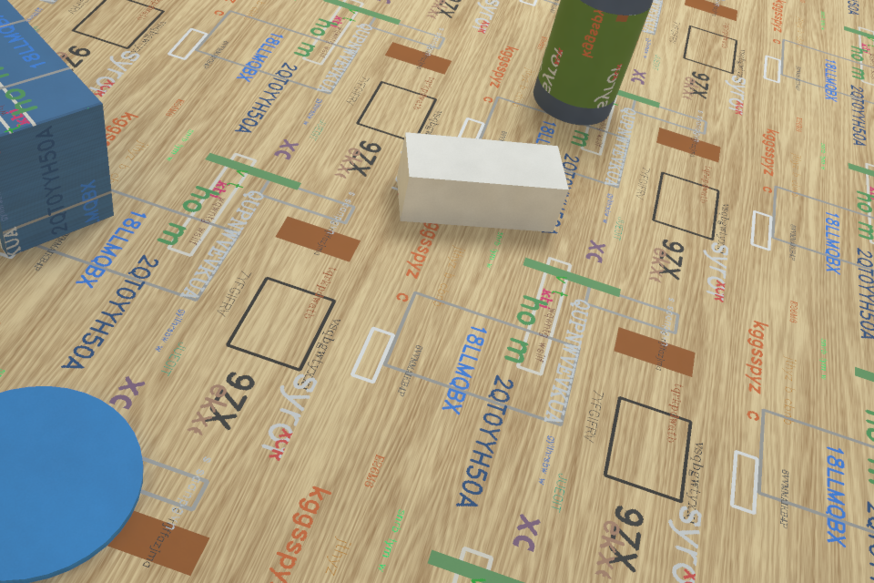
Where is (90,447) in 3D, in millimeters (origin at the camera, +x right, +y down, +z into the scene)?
(-158, 71, 437)

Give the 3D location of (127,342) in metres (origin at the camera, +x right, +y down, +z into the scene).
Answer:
(-0.156, 0.026, 0.485)

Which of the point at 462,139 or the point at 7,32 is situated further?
the point at 462,139

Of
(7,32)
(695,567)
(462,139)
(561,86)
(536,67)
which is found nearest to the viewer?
(695,567)

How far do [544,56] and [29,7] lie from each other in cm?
35.4

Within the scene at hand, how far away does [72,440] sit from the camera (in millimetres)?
438

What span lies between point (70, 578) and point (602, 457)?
0.838 ft

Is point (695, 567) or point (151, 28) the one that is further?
point (151, 28)

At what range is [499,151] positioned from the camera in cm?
58.2

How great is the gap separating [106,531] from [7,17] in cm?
28.3

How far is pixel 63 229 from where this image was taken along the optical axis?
0.520 meters

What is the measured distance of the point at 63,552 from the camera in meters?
0.403

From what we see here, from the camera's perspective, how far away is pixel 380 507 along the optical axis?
447 mm

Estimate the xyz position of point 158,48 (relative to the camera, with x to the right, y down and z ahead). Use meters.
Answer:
(-0.188, -0.164, 0.648)

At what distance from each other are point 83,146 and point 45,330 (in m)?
0.096

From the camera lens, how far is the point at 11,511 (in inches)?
16.17

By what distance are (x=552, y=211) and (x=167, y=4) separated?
1.056ft

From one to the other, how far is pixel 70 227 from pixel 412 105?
24.5cm

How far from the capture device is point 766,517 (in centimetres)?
48.2

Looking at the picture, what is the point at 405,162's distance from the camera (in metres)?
0.570

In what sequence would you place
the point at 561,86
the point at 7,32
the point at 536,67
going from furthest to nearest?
the point at 536,67
the point at 561,86
the point at 7,32

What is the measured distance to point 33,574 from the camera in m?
0.395

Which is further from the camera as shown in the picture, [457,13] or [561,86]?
[457,13]
